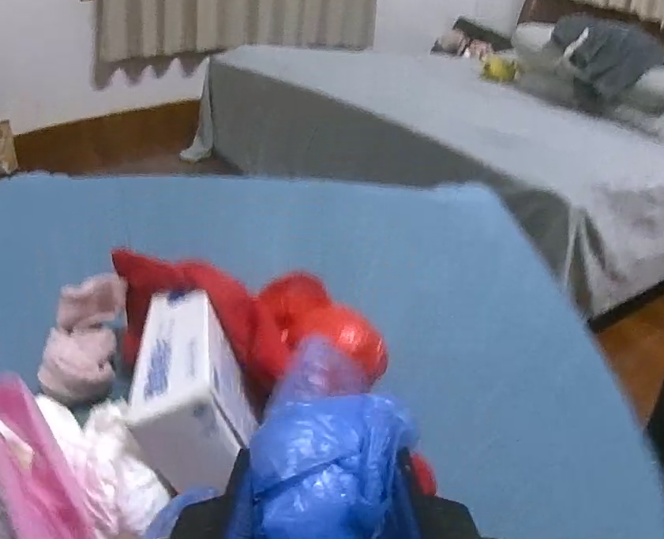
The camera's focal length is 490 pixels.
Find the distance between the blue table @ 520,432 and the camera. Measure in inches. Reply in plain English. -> The camera sees the blue table @ 520,432 at a depth of 8.9 inches.
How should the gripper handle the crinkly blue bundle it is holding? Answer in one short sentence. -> Hold it gently but securely so the thin material doesn't tear or slip.
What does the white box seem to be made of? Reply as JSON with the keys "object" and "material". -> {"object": "white box", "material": "cardboard"}
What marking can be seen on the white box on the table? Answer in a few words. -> Blurry blue printing
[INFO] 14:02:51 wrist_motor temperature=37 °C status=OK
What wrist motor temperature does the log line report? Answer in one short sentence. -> The log reports a wrist motor temperature of 37 °C.
